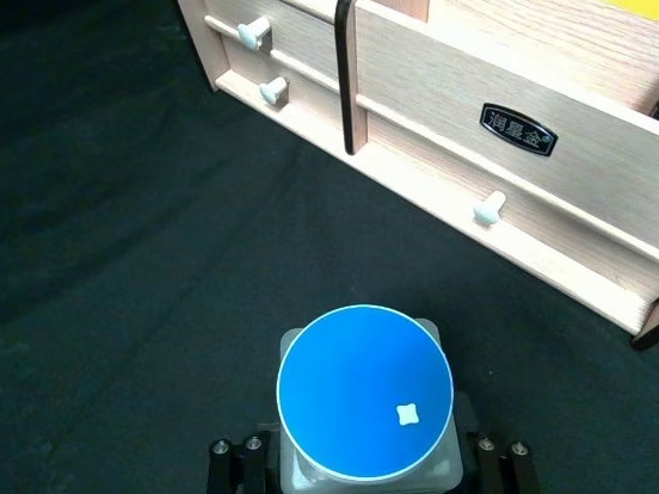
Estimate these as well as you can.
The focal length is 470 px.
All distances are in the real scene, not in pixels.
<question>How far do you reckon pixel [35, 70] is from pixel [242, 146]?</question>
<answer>My estimate is 17.3 centimetres.</answer>
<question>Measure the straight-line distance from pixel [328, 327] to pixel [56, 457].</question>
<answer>I get 14.0 centimetres.</answer>
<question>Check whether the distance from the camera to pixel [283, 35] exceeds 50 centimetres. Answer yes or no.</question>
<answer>No.</answer>
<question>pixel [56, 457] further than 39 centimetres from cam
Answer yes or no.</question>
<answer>No.</answer>
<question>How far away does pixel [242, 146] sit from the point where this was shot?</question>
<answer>It's roughly 27.4 centimetres from the lens.</answer>
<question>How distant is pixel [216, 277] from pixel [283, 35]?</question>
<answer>Approximately 12.3 centimetres.</answer>
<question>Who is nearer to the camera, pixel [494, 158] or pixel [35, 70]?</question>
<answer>That would be pixel [494, 158].</answer>
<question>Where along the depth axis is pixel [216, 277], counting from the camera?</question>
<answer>Its depth is about 23.1 centimetres.</answer>
